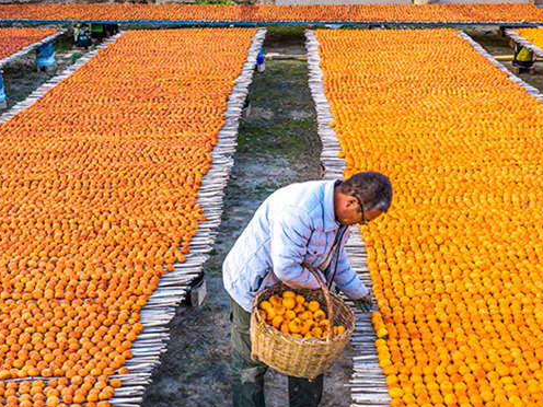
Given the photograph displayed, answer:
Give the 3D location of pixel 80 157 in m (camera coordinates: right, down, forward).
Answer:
(-1.86, -0.45, 6.56)

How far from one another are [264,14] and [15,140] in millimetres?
7686

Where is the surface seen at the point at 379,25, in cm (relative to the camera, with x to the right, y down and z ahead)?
(212, -348, 1309)

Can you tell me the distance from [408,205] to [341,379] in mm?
1725

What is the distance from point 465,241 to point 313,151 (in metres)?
3.62

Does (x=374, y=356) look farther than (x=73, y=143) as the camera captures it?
No

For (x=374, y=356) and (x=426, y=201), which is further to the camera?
(x=426, y=201)

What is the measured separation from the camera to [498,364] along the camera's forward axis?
3458 millimetres

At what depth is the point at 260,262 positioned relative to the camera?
3.30 m

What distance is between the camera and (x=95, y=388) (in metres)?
3.40

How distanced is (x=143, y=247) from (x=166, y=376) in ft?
3.13

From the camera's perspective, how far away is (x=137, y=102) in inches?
324

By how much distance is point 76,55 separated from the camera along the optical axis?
13.0 m

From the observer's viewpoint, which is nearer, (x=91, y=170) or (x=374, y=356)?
(x=374, y=356)

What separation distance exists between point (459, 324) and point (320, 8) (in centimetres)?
1160

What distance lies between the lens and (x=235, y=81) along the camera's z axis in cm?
882

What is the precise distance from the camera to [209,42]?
11.1 metres

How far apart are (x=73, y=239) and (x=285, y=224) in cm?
247

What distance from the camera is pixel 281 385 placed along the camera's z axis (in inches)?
168

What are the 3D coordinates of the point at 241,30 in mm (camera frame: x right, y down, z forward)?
(-542, -3144, 12200)

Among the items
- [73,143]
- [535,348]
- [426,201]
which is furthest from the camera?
[73,143]

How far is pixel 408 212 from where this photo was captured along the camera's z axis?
5.26 m

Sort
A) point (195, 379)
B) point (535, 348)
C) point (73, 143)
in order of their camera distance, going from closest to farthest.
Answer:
point (535, 348), point (195, 379), point (73, 143)
